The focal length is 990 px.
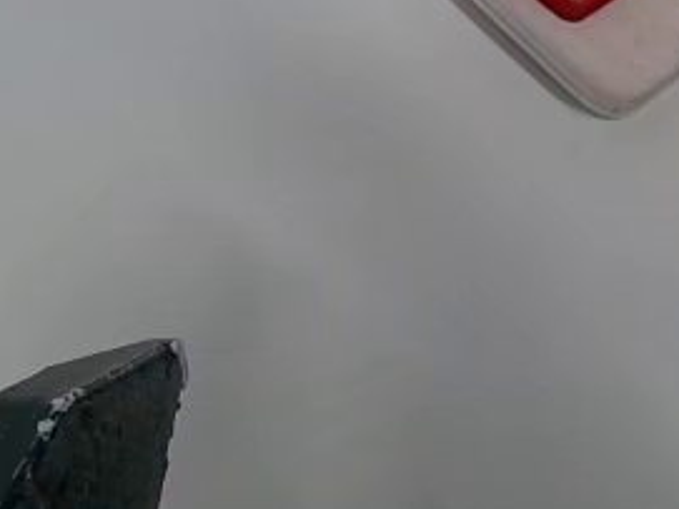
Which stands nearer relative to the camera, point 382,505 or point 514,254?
point 382,505

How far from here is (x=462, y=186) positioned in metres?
0.159

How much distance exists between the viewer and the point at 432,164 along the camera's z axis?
0.524 ft

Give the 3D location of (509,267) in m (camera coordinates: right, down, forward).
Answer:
(0.027, 0.002, 0.154)

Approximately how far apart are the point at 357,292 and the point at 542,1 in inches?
2.89

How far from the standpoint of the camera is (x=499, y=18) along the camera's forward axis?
178 mm

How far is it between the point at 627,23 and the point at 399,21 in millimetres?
45

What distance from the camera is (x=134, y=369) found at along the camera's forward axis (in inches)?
3.53

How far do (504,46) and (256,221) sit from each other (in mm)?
59

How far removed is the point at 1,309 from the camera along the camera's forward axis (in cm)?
13.2

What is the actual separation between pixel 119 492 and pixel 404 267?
0.240ft

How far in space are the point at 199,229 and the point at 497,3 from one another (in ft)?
0.238

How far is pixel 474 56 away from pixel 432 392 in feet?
0.209

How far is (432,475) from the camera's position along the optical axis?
0.441ft

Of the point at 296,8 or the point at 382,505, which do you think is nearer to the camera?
the point at 382,505

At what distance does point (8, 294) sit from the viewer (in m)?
0.134

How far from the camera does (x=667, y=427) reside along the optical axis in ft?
0.470

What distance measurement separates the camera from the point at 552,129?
16.9 cm

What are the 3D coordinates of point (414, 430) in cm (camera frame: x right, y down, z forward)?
(1.1, 2.5, 13.7)

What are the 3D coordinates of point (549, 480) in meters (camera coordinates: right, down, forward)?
(0.030, 0.032, 0.137)
